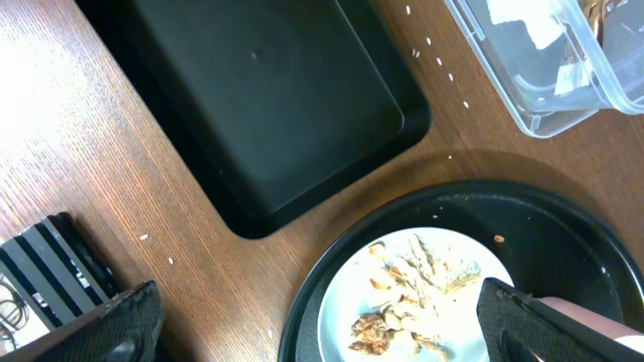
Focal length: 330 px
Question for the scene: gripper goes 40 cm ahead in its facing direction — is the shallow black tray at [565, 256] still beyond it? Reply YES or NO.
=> NO.
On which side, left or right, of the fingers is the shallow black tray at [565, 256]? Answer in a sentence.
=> To reach the shallow black tray at [565, 256], the hand has to go right.
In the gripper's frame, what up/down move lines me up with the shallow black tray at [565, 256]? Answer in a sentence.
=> The gripper's vertical error to the shallow black tray at [565, 256], expressed in its own frame, is 13.3 cm down.
